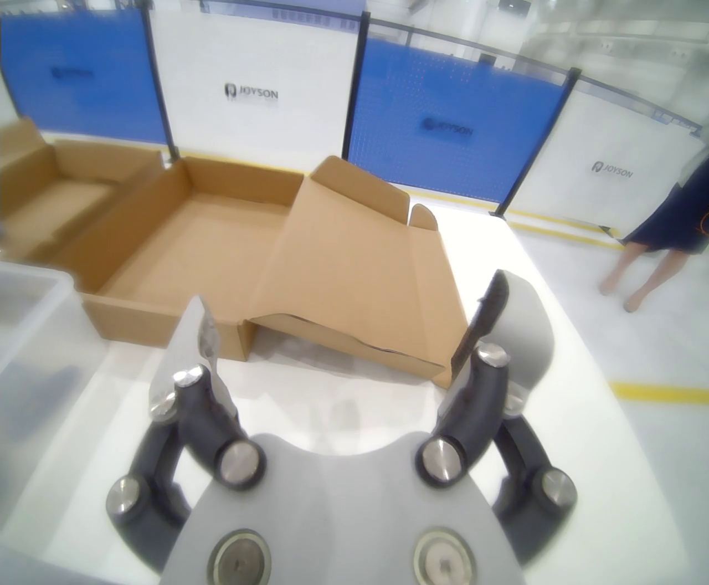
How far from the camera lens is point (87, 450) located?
0.206 m

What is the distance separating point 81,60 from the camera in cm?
181.0

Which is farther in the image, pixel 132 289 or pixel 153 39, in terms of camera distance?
pixel 153 39

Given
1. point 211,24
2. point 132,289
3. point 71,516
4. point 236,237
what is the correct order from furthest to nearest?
point 211,24, point 236,237, point 132,289, point 71,516

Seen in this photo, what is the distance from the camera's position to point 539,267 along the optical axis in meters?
2.072

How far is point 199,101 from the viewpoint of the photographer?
78.60 inches

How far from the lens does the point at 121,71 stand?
1.871 meters

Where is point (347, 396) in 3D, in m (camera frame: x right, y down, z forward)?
(0.001, 0.116, 0.272)

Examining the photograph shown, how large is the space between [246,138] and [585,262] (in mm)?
3146

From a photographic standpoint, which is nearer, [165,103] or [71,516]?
[71,516]

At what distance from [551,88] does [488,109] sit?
47.3 centimetres

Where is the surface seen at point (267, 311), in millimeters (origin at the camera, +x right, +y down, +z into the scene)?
(-75, 26, 253)

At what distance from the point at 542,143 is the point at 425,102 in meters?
1.059

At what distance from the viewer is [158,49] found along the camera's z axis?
176.1 cm

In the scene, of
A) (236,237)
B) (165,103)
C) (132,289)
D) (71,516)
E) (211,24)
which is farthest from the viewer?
(165,103)

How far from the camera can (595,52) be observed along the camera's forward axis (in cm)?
163.5

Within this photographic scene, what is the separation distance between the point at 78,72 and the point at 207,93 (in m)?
1.092

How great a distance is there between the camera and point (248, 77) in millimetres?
1871

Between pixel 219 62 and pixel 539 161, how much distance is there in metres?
2.667

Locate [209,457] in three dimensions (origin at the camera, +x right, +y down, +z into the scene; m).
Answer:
(-0.032, 0.040, 0.060)

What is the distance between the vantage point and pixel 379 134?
2.083m

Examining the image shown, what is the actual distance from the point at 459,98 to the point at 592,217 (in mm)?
1933

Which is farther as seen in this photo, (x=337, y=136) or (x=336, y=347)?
(x=337, y=136)
